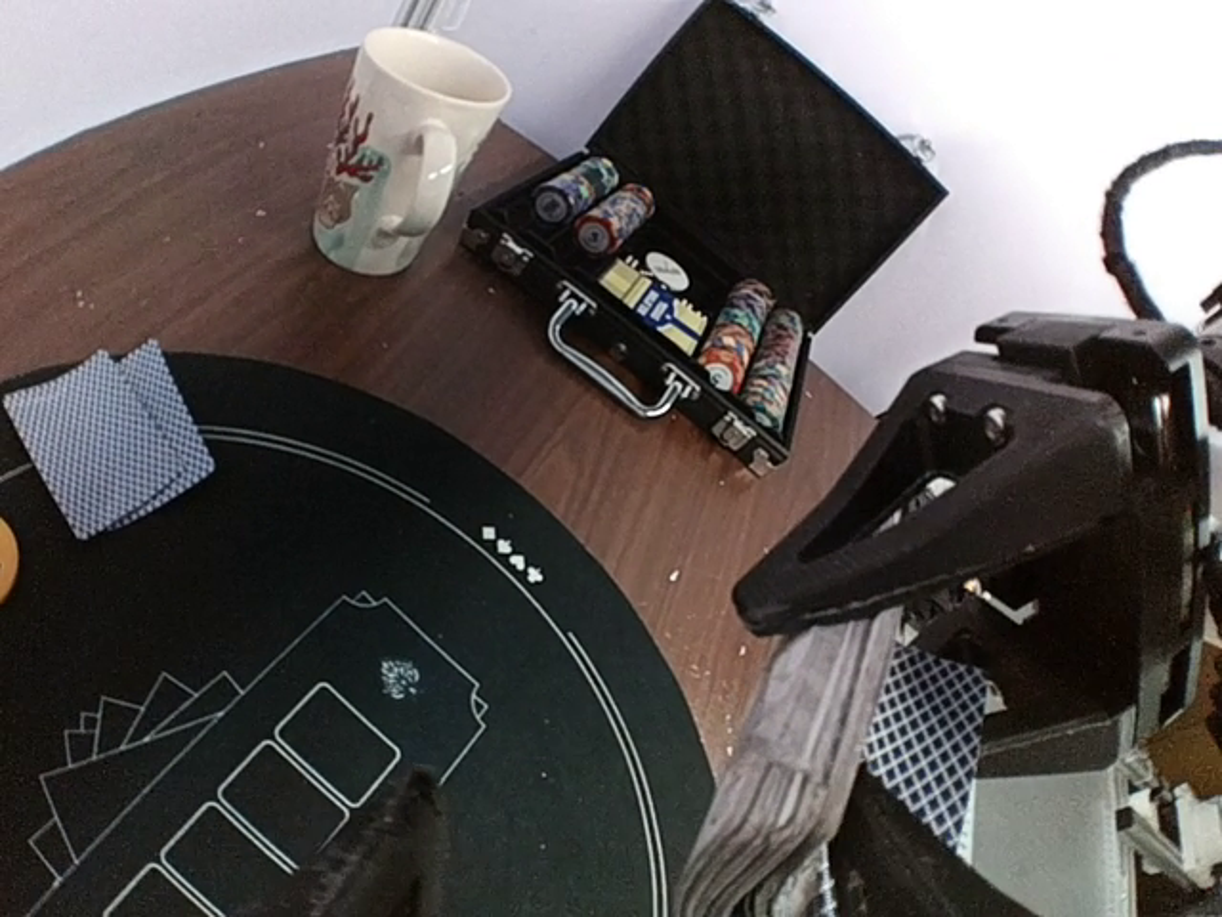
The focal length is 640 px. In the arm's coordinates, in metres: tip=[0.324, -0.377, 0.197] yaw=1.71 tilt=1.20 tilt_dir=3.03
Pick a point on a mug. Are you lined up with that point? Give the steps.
Mug: at (426, 100)
Going straight down, the gripper lands at: (635, 806)
Offset right in the image ≈ -0.099 m
Offset up in the image ≈ 0.304 m
Image right, in the arm's axes = (cos(yaw), sin(yaw)) = (cos(1.71), sin(1.71)) = (-0.139, 0.990)
Image up, in the arm's axes = (-sin(yaw), cos(yaw)) = (-0.990, -0.139)
Move = offset right * image right + offset up * image up = -0.099 * (-0.139, 0.990) + 0.304 * (-0.990, -0.139) = (-0.287, -0.140) m
New position = tip + move = (0.324, -0.377) + (-0.287, -0.140) = (0.037, -0.517) m
Length of the move = sqrt((-0.287)^2 + (-0.140)^2) = 0.319 m
Lined up (within 0.02 m)? 0.319 >= 0.02, so no
